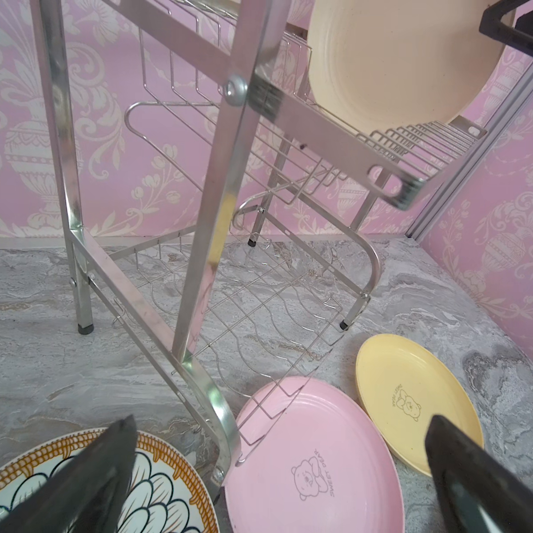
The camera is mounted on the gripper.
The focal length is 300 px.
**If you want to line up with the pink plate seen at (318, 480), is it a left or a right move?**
right

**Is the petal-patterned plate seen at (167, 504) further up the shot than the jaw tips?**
no

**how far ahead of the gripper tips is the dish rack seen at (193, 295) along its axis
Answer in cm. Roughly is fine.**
roughly 9 cm

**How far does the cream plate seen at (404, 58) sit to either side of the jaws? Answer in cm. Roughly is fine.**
right: 12 cm

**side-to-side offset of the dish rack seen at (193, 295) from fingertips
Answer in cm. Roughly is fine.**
left: 5 cm

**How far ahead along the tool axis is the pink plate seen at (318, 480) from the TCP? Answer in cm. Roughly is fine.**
roughly 14 cm

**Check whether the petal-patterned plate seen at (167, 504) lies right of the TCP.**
no

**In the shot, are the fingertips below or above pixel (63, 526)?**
above

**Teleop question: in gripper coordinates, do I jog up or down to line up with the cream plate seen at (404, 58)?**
up

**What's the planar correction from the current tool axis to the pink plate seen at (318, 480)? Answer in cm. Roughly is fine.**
right: 4 cm / down: 27 cm

